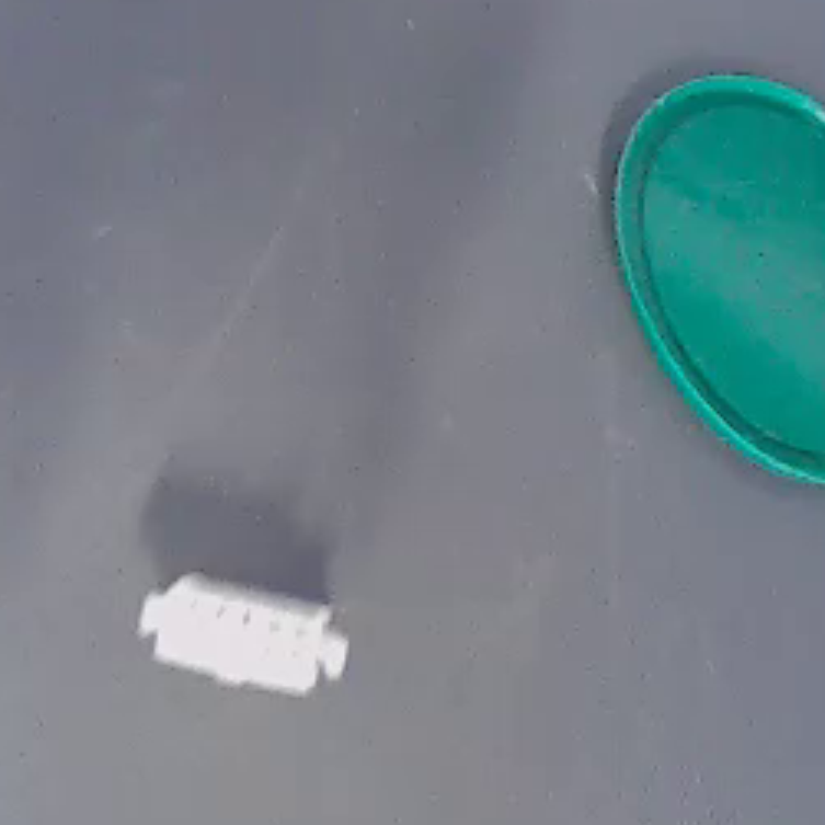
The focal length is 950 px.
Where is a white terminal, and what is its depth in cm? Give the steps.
Pixel: (238, 636)
Edge pixels: (143, 613), (344, 662)
Apparent size = √((344 − 143)² + (662 − 613)²) = 207 px
True size ≈ 3.0 cm
Distance = focal length × true size / apparent size = 950 × 3.0 / 207 = 13.8 cm
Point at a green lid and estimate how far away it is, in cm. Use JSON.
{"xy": [777, 254], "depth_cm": 15.4}
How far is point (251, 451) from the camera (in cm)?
15.5
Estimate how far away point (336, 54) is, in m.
0.158
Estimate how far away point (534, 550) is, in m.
0.154
